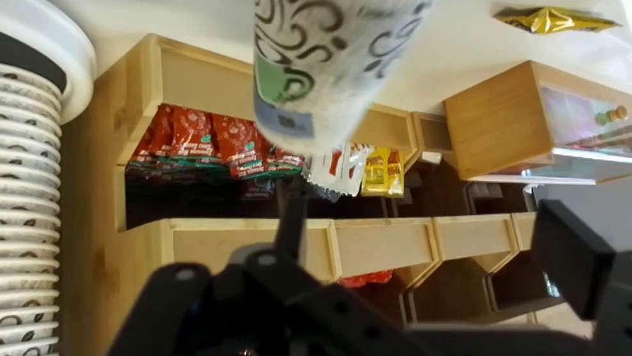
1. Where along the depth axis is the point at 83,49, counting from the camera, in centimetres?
29.8
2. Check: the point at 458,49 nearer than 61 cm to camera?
Yes
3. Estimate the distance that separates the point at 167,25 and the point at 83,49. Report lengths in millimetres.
53
